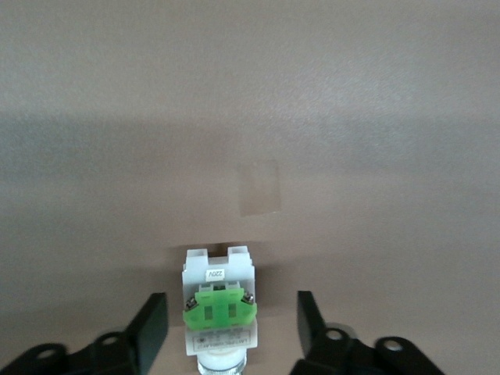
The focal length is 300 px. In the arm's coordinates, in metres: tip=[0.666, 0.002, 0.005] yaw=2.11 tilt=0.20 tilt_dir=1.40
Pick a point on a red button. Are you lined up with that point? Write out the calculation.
Red button: at (219, 308)
Spot straight below the gripper: (233, 305)
Error right in the image ≈ -0.007 m
Error up in the image ≈ 0.005 m
Image right, in the arm's axes = (cos(yaw), sin(yaw)) = (cos(2.11), sin(2.11)) = (-0.513, 0.858)
Image up, in the arm's axes = (-sin(yaw), cos(yaw)) = (-0.858, -0.513)
Move = error right * image right + error up * image up = -0.007 * (-0.513, 0.858) + 0.005 * (-0.858, -0.513) = (-0.001, -0.009) m
Target = tip + move = (0.666, 0.002) + (-0.001, -0.009) = (0.665, -0.007) m
Distance to move = sqrt((-0.001)^2 + (-0.009)^2) = 0.009 m
Lined up (within 0.02 m)? 0.009 < 0.02, so yes
